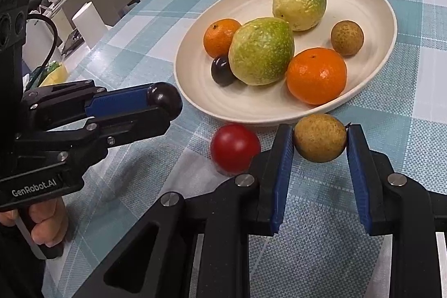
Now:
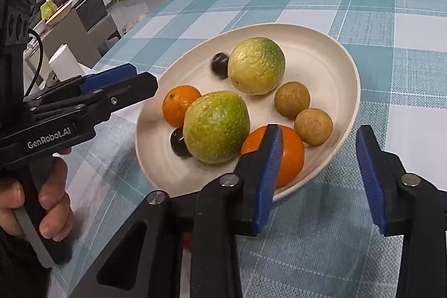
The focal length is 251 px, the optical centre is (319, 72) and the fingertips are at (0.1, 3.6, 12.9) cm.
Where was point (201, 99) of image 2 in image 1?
[251, 22]
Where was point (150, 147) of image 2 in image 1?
[189, 76]
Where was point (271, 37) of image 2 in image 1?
out of view
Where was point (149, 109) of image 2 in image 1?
[189, 41]
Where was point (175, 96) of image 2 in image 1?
[219, 26]
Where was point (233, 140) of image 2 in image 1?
[280, 58]
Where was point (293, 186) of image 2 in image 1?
[335, 98]
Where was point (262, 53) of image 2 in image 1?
out of view
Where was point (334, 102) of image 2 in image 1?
[371, 39]
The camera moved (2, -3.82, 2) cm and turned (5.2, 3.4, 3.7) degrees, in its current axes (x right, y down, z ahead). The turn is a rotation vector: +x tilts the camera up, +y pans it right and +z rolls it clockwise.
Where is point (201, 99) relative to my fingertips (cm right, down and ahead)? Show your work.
Same point in image 1: (251, 22)
Lens distortion: too large to triangulate
Depth ≈ 16.7 cm
Right of the camera ≈ -8.5 cm
Down from the camera ≈ 1.9 cm
From the fingertips = (right, down, depth) - fingertips = (-8.5, 1.9, 16.7) - (0.1, 3.6, 12.9) = (-8.6, -1.7, 3.8) cm
Would closing now pinch that exact spot? no
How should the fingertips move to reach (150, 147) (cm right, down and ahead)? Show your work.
Same point in image 1: (189, 76)
Lens distortion: too large to triangulate
Depth ≈ 18.2 cm
Right of the camera ≈ -15.3 cm
Down from the camera ≈ 6.8 cm
From the fingertips = (right, down, depth) - fingertips = (-15.3, 6.8, 18.2) - (0.1, 3.6, 12.9) = (-15.4, 3.2, 5.3) cm
Would closing now pinch that exact spot? no
